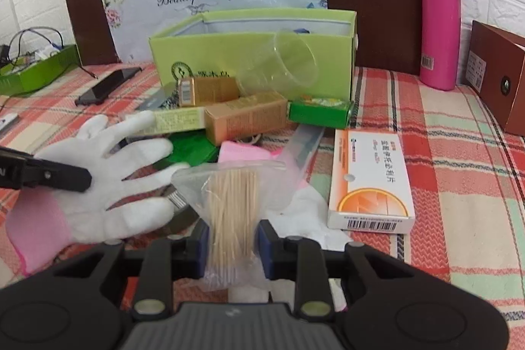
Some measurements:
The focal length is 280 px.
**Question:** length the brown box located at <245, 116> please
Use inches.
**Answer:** 3.3 in

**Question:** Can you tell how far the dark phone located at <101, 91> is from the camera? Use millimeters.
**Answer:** 458 mm

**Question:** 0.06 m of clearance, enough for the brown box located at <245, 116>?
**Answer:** yes

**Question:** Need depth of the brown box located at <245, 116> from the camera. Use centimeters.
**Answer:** 25.9 cm

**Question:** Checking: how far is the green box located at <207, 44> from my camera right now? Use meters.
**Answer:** 0.338 m

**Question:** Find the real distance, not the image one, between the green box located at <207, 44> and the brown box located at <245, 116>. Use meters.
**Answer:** 0.138 m

